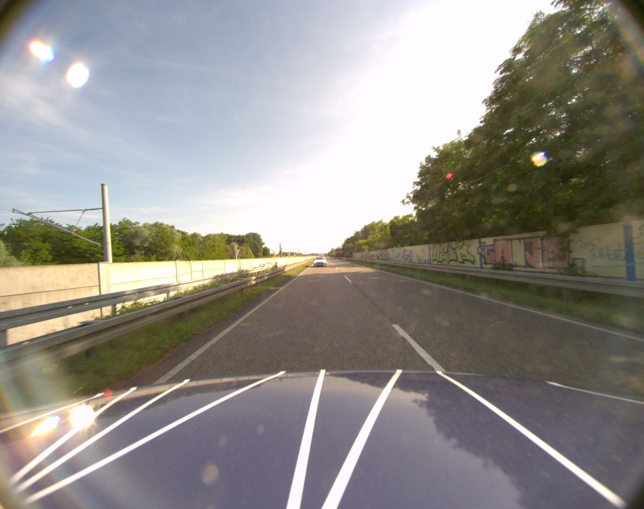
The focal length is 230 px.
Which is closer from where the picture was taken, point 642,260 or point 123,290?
point 642,260

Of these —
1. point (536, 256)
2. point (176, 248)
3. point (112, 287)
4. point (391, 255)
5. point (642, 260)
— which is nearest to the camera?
point (642, 260)

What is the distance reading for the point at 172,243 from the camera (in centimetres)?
6024

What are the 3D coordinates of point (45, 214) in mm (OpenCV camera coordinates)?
(-15559, -2376, 12666)

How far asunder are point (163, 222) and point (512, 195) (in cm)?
7920

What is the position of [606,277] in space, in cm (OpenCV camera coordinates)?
(855, 61, 683)

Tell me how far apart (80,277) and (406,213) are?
121 ft

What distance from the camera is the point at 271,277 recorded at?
12730 mm

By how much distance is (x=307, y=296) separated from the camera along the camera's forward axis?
9222 mm

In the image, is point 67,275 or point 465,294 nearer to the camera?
point 465,294

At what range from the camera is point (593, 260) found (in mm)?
7102

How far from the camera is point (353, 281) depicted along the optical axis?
14.8 meters

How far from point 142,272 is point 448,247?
18810mm

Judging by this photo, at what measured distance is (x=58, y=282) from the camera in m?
8.88

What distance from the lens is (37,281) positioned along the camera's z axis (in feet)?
27.5

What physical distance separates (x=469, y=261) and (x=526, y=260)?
3.81 m

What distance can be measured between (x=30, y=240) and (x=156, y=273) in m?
59.2

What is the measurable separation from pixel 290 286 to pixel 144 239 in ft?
204

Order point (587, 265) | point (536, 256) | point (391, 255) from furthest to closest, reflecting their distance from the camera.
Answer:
point (391, 255), point (536, 256), point (587, 265)

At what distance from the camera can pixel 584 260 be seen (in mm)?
7362

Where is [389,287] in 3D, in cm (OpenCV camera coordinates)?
(330, 154, 1130)

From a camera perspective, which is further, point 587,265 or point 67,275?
point 67,275

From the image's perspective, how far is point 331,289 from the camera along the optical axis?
454 inches
